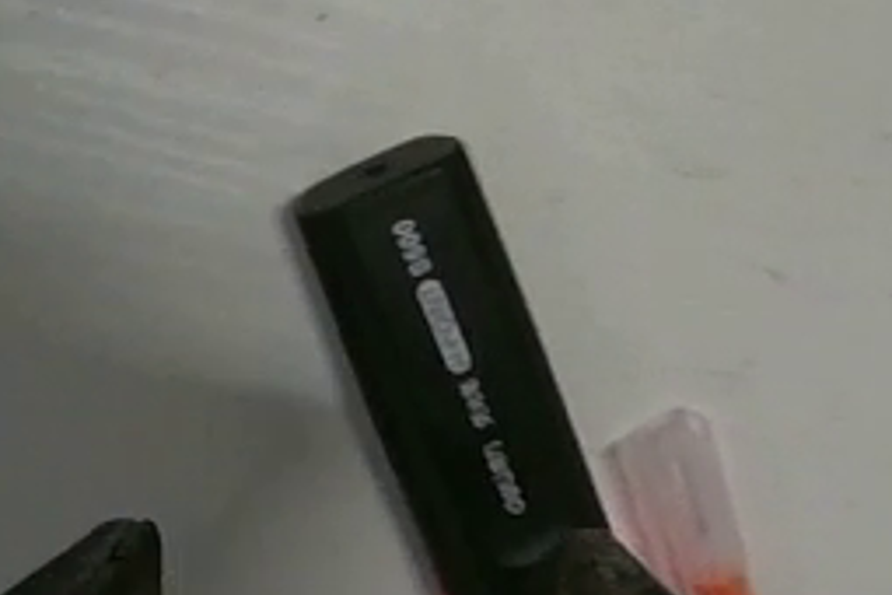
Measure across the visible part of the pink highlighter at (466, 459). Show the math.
True span ≈ 2.6 cm
Opposite edges: (397, 487), (567, 421)
Span in the image = √((567 − 397)² + (487 − 421)²) = 182 px
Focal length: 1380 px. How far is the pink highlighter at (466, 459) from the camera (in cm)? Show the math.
Depth = focal length × true span / span in the image = 1380 × 2.6 / 182 = 19.7 cm
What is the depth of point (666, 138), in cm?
19.4
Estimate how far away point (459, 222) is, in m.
0.180
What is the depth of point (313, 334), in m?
0.191
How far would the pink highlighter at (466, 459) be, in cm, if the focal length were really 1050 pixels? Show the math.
Depth = focal length × true span / span in the image = 1050 × 2.6 / 182 = 15.0 cm
